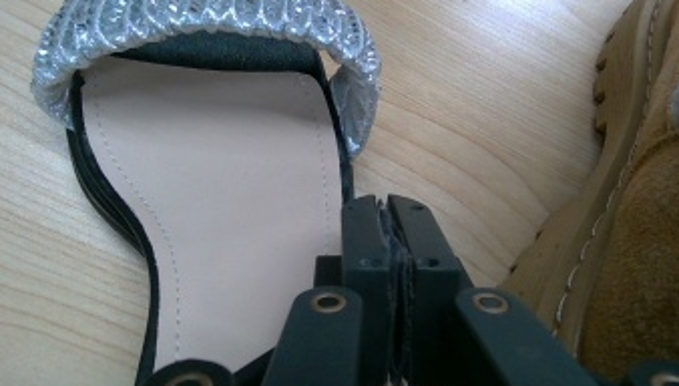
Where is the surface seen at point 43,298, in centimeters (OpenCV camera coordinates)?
(-8.6, 3.1, 12.5)

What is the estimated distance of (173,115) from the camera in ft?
0.409

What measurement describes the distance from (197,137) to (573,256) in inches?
4.15

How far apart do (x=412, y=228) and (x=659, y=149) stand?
0.055m

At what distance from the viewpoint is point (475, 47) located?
19.1cm

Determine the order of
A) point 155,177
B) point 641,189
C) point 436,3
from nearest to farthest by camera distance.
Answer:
1. point 641,189
2. point 155,177
3. point 436,3

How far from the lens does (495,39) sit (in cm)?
19.4

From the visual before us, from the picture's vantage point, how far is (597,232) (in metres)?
0.110

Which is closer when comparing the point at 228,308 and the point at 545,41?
the point at 228,308

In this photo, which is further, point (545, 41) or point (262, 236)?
point (545, 41)

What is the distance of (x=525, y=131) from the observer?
176 mm

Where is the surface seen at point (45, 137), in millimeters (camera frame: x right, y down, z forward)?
(-98, -18, 145)

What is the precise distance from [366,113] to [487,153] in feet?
0.215

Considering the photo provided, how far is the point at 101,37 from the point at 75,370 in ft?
0.292

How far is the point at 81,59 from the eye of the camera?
9.7cm

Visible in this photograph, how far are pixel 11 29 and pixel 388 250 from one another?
165 mm

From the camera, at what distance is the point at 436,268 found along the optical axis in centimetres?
7.7

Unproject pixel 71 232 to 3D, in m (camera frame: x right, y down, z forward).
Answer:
(-0.083, 0.012, 0.134)

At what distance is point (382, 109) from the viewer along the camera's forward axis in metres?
0.170

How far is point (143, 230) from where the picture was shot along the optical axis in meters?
0.102

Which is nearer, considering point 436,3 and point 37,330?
point 37,330

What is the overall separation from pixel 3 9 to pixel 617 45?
0.241m

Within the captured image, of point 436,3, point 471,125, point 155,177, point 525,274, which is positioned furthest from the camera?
point 436,3
